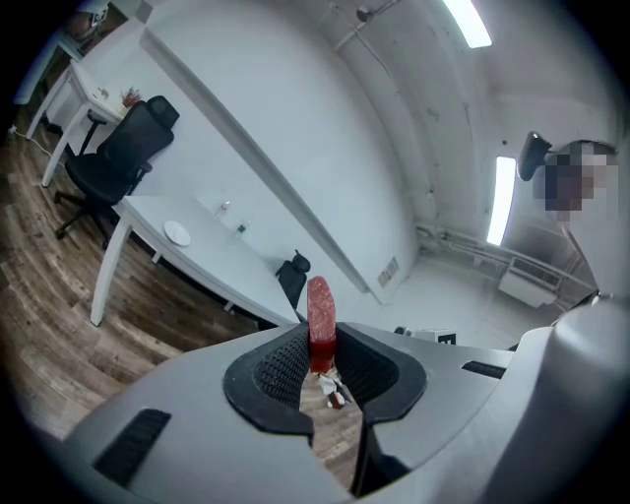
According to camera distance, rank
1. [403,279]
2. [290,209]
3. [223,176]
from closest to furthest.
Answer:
[223,176] → [290,209] → [403,279]

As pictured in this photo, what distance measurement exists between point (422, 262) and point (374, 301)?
152.2 cm

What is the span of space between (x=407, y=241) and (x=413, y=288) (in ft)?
3.429

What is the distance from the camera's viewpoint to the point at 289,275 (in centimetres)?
142.3

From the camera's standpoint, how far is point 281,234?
162.8 centimetres

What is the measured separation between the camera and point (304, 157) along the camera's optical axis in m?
1.338

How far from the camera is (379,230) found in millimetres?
2177

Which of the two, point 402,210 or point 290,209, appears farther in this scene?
point 402,210

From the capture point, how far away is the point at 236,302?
0.595m

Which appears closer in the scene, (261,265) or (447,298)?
(261,265)

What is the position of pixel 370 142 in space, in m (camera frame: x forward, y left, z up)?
(1.625, -0.673, 1.414)

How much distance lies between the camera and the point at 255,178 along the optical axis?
132.2cm

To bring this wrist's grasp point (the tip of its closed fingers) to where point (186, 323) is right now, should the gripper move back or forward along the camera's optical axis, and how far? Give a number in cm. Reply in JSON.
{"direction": "forward", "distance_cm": 79.1}

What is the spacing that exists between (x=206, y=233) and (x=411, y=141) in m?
2.462

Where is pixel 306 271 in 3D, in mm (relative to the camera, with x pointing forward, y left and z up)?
(1647, 135, -227)

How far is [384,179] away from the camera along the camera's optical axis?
1921 mm

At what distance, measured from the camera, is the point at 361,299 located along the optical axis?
105.58 inches

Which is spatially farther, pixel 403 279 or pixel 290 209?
pixel 403 279

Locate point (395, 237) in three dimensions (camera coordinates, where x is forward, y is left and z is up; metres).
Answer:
(2.442, -1.342, 0.233)

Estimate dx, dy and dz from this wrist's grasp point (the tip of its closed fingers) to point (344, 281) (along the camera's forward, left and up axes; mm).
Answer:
(2225, -397, -429)

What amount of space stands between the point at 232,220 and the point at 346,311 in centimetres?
234.7

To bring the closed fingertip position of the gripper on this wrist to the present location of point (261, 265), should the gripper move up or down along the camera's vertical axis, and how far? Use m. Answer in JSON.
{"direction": "down", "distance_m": 0.072}

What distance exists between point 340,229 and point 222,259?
138.4 cm

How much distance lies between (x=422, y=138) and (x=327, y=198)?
1.555 meters

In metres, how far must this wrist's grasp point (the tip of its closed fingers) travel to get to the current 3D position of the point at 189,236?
0.715

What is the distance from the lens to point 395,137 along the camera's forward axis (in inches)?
64.89

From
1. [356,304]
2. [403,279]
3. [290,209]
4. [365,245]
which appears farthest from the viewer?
[403,279]
